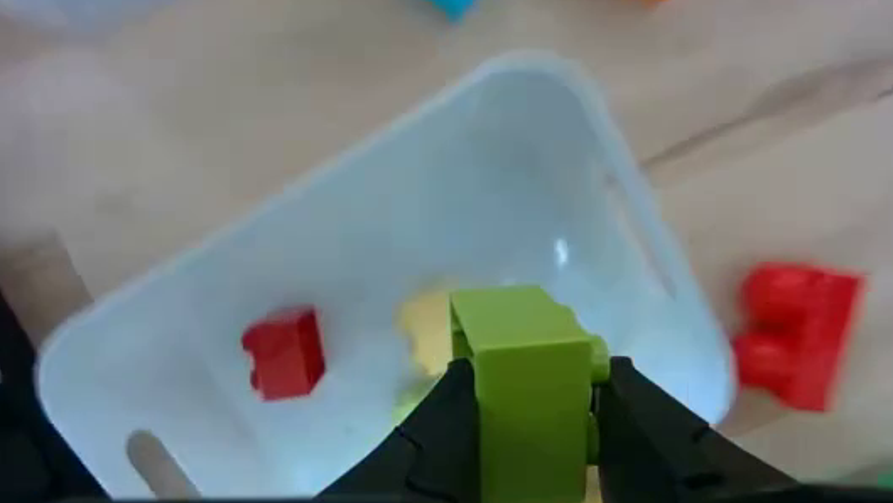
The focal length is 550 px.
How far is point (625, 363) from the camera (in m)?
0.101
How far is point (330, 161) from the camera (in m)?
0.239
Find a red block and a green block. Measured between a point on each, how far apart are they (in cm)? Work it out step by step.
Red block: at (800, 297), depth ≈ 23.3 cm
Green block: at (519, 335), depth ≈ 9.6 cm
Offset across the image ≈ 13.2 cm
Depth offset = 23.3 - 9.6 = 13.7 cm
Total distance = √(offset across the image² + depth offset²) = √(13.2² + 13.7²) = 19.0 cm
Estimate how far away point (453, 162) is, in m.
0.240
